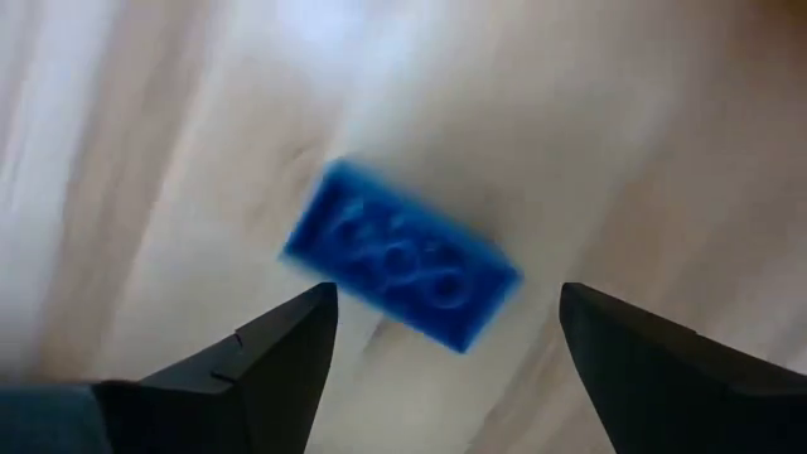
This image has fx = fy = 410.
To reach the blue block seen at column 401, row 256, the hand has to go left.
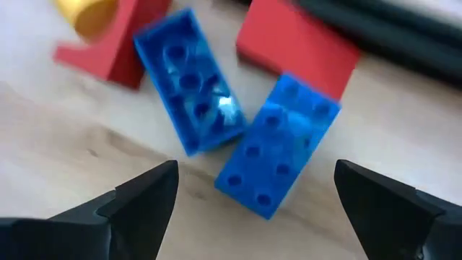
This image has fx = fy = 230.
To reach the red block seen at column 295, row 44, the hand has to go right.
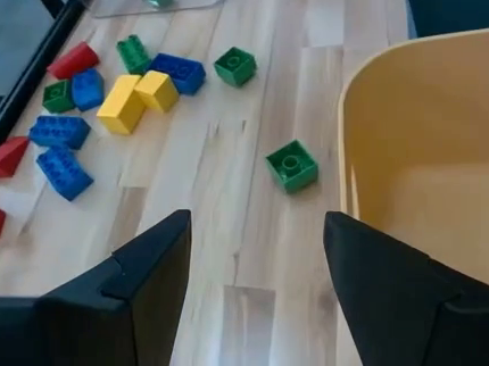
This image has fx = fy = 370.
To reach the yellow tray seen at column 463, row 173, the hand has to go right.
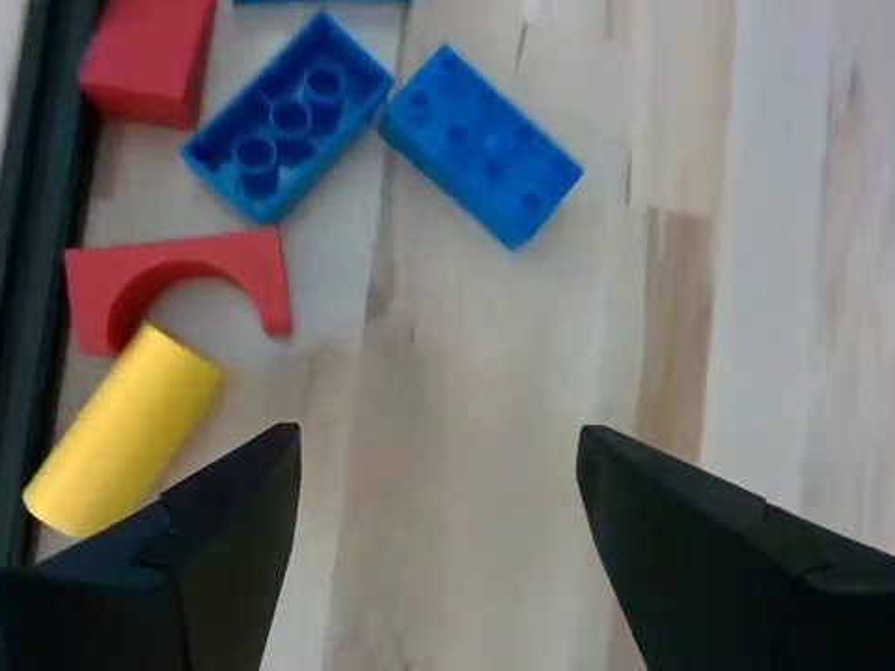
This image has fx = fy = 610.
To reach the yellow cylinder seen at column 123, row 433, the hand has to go left.
